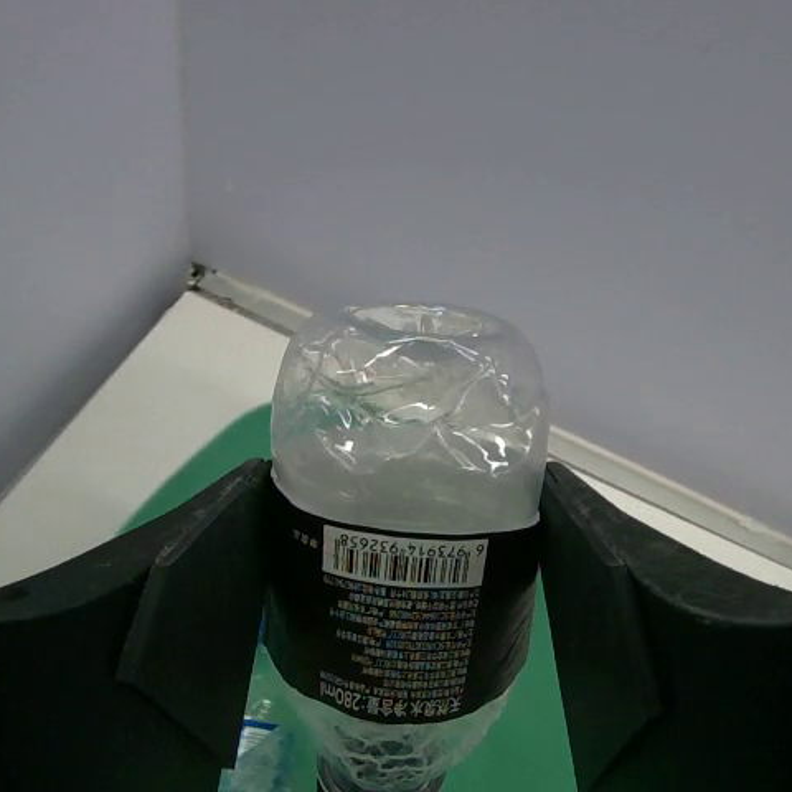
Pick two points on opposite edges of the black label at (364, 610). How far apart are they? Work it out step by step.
Real size ≈ 5.3 cm
Edge pixels: (269, 595), (529, 636)
Size in pixels = sqrt((529 - 269)^2 + (636 - 595)^2) = 263 px
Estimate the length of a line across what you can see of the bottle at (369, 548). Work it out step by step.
Real size ≈ 4.9 cm
Edge pixels: (277, 546), (535, 552)
Size in pixels = sqrt((535 - 277)^2 + (552 - 546)^2) = 258 px
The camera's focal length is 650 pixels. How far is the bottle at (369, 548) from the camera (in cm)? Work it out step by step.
Distance from the camera = focal length * real size / size in pixels = 650 * 4.9 / 258 = 12.3 cm
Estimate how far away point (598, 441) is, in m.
0.655
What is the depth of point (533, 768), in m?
0.319
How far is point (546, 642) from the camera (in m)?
0.322
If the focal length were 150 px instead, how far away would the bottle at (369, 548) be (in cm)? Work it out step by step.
Distance from the camera = focal length * real size / size in pixels = 150 * 4.9 / 258 = 2.8 cm
